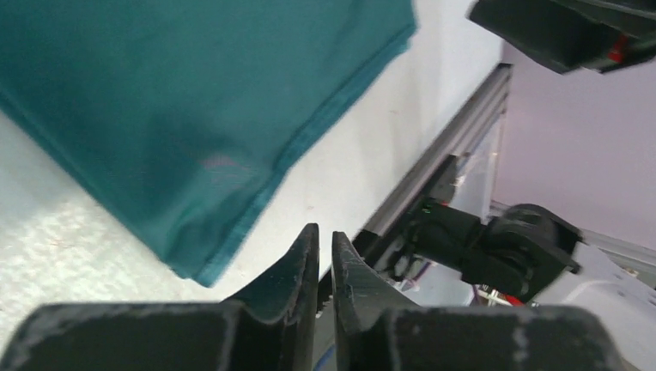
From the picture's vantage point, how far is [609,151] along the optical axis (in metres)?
0.555

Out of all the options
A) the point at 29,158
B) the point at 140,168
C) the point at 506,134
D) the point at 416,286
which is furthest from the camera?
the point at 506,134

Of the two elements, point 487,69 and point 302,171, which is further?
point 487,69

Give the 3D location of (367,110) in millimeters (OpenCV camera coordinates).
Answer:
(30, -57, 284)

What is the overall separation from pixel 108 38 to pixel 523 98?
0.604 metres

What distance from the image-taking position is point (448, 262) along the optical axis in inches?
14.89

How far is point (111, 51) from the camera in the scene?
5.23 inches

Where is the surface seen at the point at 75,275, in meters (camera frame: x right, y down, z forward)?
(-0.102, 0.036, 0.147)

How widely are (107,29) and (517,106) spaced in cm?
61.3

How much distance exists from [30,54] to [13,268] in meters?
0.074

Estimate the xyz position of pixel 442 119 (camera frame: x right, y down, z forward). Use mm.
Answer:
(128, -73, 414)

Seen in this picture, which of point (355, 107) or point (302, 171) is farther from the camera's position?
point (355, 107)

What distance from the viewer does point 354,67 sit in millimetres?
249

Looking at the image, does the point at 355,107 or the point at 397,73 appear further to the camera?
the point at 397,73

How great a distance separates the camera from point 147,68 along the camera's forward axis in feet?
0.473

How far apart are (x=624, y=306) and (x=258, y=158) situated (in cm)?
31.3

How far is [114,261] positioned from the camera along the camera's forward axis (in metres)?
0.158

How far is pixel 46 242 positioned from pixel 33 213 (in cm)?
1.3

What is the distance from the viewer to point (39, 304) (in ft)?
0.456

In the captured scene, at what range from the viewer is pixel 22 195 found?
12.6 cm

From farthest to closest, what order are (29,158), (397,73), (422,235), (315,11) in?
1. (422,235)
2. (397,73)
3. (315,11)
4. (29,158)

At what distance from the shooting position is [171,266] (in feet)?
0.576

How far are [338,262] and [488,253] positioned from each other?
28.1cm
